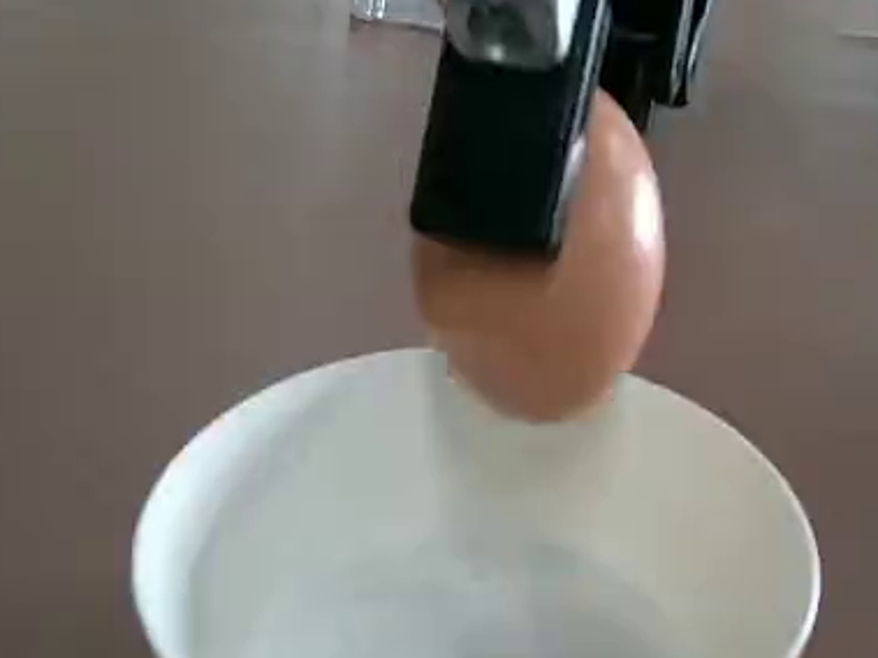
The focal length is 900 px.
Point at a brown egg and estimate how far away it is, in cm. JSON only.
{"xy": [538, 334], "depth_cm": 16.0}
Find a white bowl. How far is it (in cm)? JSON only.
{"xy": [478, 635], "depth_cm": 18.9}
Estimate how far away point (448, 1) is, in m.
0.133
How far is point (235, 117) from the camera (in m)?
0.449
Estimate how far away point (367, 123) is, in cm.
46.4
